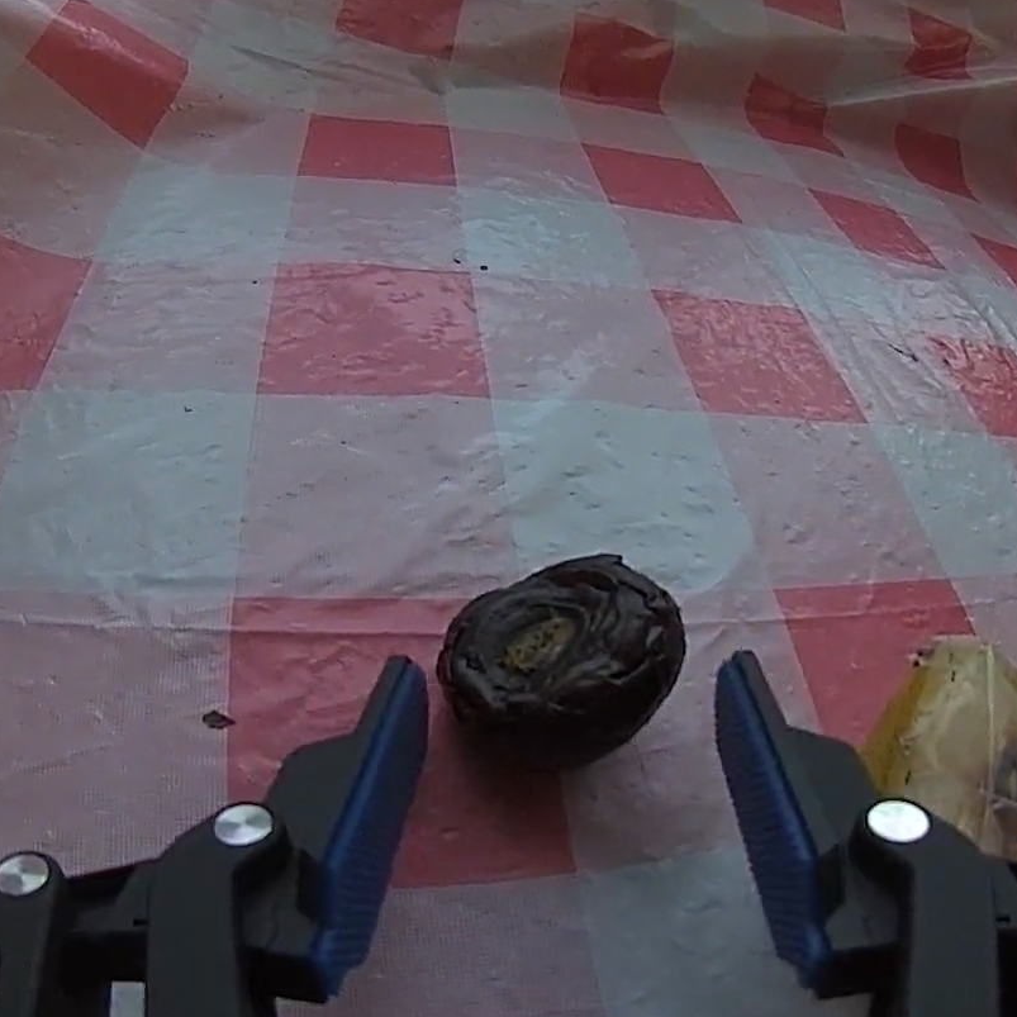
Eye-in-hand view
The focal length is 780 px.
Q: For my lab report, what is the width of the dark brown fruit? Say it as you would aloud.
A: four centimetres
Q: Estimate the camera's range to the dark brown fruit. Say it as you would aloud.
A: twelve centimetres
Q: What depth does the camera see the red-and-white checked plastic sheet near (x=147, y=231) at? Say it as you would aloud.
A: twenty centimetres
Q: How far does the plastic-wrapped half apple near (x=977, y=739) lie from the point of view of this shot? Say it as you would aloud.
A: twelve centimetres
